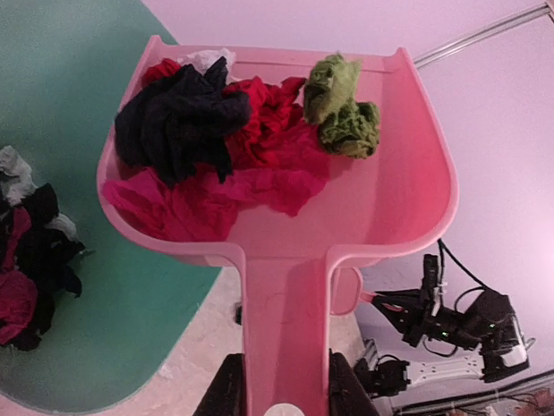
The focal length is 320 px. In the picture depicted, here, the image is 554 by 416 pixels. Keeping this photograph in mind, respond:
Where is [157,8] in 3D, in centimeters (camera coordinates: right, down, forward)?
(-18.4, -30.9, 39.8)

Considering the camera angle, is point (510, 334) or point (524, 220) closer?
point (510, 334)

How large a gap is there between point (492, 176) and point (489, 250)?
20.2cm

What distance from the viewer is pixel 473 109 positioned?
0.741 metres

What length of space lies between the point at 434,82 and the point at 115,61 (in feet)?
2.854

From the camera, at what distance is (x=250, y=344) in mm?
81

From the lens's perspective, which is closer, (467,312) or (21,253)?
(21,253)

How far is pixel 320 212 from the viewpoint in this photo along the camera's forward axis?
0.137m

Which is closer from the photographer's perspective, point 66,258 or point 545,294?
point 66,258

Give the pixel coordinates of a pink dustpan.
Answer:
(351,206)

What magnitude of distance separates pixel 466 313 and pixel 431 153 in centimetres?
42.4

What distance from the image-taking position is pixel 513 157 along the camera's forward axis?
2.255 feet

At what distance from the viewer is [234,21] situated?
48.9 centimetres

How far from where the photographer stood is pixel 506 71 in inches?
26.61

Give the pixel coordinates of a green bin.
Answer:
(74, 103)

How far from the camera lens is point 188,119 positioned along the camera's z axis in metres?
0.122

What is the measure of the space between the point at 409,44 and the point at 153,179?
828 mm

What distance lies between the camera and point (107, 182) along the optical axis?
103mm

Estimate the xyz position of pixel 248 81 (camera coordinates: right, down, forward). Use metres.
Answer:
(-0.014, -0.063, 0.149)
